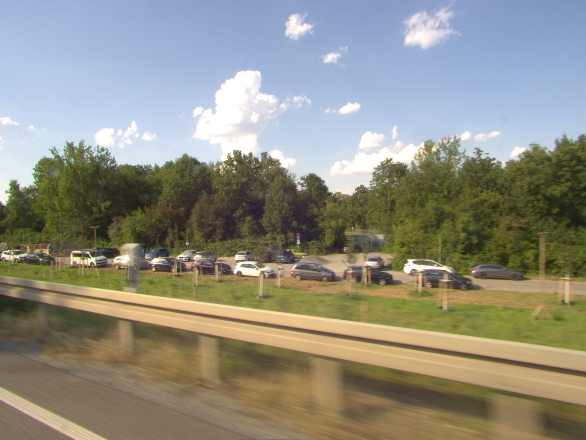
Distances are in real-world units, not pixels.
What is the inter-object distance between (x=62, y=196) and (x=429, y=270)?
65.7 m

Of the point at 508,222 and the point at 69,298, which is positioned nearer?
the point at 69,298

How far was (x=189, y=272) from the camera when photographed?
40.3m

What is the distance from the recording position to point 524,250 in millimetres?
38448

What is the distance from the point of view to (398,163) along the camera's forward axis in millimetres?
64969

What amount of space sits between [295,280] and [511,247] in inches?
871

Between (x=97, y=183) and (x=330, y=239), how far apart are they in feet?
152

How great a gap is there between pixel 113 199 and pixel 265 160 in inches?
1276

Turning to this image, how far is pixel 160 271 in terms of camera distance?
133ft

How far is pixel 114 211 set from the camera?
71710 millimetres

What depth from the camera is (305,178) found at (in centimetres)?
6991

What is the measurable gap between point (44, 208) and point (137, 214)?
102 ft

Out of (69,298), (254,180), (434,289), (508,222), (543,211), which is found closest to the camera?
(69,298)

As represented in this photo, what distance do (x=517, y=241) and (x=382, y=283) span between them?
16.8 meters

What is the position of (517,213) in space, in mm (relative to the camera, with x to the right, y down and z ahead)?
(24221, -675, 40052)

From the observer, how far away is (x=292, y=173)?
3092 inches

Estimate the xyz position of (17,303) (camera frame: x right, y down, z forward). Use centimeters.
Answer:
(-520, 151, 653)

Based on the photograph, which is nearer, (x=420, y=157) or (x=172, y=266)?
(x=172, y=266)

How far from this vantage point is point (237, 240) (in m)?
60.8

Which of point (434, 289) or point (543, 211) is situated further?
point (543, 211)

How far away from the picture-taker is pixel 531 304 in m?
26.3

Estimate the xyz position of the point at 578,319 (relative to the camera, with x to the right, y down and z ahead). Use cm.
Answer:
(1557, 523, 2029)

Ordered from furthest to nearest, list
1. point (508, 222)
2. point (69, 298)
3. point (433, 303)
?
point (508, 222), point (433, 303), point (69, 298)
